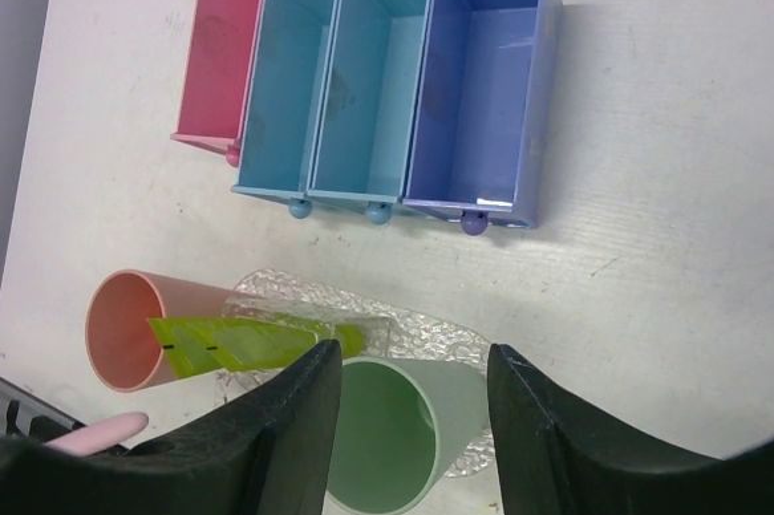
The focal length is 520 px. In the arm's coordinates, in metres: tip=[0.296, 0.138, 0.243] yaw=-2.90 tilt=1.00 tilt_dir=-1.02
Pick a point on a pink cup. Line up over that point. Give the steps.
Pink cup: at (128, 360)
Going straight down, the gripper lands at: (562, 334)
Gap right in the picture ≈ -0.311 m
Gap up in the picture ≈ -0.024 m
Picture right, in the arm's axes = (cos(yaw), sin(yaw)) = (cos(-2.90), sin(-2.90)) = (-0.971, -0.239)
Picture up, in the arm's axes = (-sin(yaw), cos(yaw)) = (0.239, -0.971)
Move = gap right × picture right + gap up × picture up = -0.311 × (-0.971, -0.239) + (-0.024) × (0.239, -0.971) = (0.296, 0.098) m
Goal = tip + move = (0.296, 0.138) + (0.296, 0.098) = (0.592, 0.236) m
Length of the move = √(0.296² + 0.098²) = 0.312 m
Lined up to begin with (within 0.02 m)? 0.312 ≥ 0.02, so no
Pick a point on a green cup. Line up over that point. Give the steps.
Green cup: at (412, 413)
Going straight down, the gripper lands at: (562, 334)
Gap right in the picture ≈ -0.108 m
Gap up in the picture ≈ -0.061 m
Picture right, in the arm's axes = (cos(yaw), sin(yaw)) = (cos(-2.90), sin(-2.90)) = (-0.971, -0.239)
Picture up, in the arm's axes = (-sin(yaw), cos(yaw)) = (0.239, -0.971)
Move = gap right × picture right + gap up × picture up = -0.108 × (-0.971, -0.239) + (-0.061) × (0.239, -0.971) = (0.090, 0.085) m
Goal = tip + move = (0.296, 0.138) + (0.090, 0.085) = (0.386, 0.223) m
Length of the move = √(0.090² + 0.085²) = 0.124 m
Lined up to begin with (within 0.02 m)? 0.124 ≥ 0.02, so no
